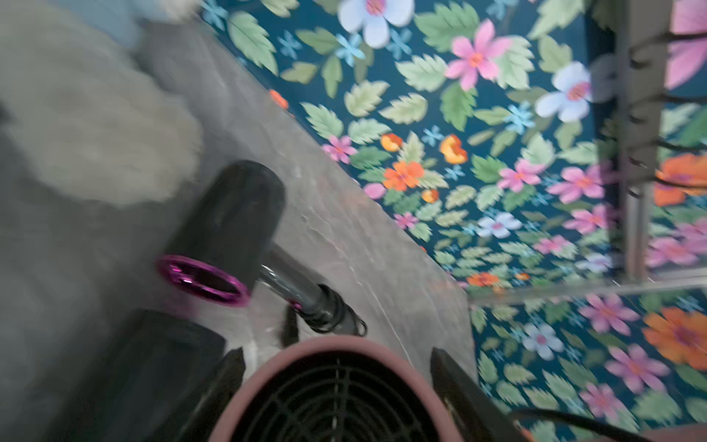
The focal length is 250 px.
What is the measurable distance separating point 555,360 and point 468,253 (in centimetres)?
36.1

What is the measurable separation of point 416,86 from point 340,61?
0.116m

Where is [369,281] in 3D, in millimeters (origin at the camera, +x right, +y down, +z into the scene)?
(50, 100, 445)

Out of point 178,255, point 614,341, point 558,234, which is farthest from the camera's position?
point 614,341

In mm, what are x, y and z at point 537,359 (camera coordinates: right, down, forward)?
(558, 363, 699)

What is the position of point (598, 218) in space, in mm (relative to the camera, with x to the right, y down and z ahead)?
(538, -9, 516)

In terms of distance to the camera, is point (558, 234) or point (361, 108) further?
point (558, 234)

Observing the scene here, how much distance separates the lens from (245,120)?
0.330 meters

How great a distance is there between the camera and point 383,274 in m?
0.486

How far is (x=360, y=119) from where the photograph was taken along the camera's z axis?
41.1 cm

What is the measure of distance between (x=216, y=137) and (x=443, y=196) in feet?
1.420

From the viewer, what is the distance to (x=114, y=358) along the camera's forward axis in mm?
136

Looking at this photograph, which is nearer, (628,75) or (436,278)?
(628,75)

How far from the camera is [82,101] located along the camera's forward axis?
106 mm

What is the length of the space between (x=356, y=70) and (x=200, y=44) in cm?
20.4

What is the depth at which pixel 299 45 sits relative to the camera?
340 millimetres

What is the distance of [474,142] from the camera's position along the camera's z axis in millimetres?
419

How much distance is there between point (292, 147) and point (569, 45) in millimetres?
378

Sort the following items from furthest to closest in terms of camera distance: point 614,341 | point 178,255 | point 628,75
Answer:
point 614,341
point 628,75
point 178,255

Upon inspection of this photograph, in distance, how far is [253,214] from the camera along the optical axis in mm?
217

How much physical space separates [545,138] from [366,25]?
1.071ft

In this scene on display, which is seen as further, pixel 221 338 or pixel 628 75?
pixel 628 75

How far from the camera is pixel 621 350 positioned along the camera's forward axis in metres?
0.608
